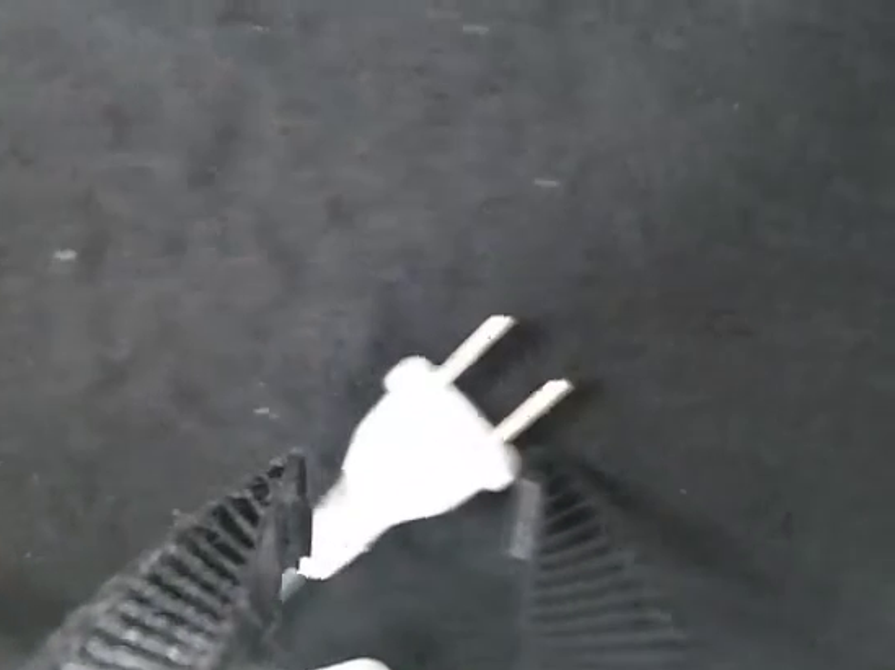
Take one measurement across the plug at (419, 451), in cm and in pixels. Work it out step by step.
Real span ≈ 2.4 cm
Edges: (383, 378), (449, 509)
Span in the image = sqrt((449 - 383)^2 + (509 - 378)^2) = 147 px
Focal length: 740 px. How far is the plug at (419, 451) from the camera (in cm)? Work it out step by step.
Depth = focal length * real span / span in the image = 740 * 2.4 / 147 = 12.1 cm
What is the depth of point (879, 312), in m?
0.101
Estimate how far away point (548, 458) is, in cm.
11.5
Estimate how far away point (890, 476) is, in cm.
10.4
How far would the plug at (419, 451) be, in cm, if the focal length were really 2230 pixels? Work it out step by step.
Depth = focal length * real span / span in the image = 2230 * 2.4 / 147 = 36.4 cm
